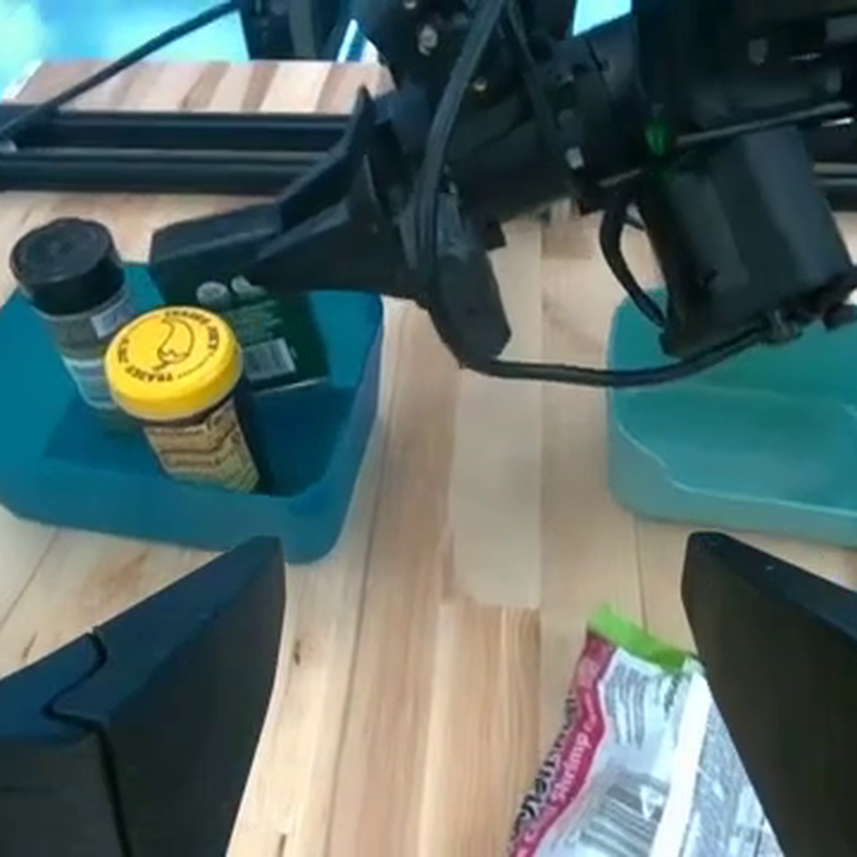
If the packet located at [641, 786] were slid straight toward the dark-lidded jar located at [65, 260], would it move right or left across the image? Left.
Does the dark-lidded jar located at [65, 260] lie within pixel columns 0 to width / 2? Yes.
On a centred gripper, which side is a bumper pad against the yellow-lidded jar located at [174, 353] least needed, left or right? Right.
Someone told to hand over the right one of the yellow-lidded jar located at [174, 353] and the packet located at [641, 786], as seen in this photo, gives the yellow-lidded jar located at [174, 353]. Was that wrong? Yes.
If a hook dragged the blue tray located at [10, 429] horizontally until it reached the nearer side edge of the picture, would it move left or right? Left.
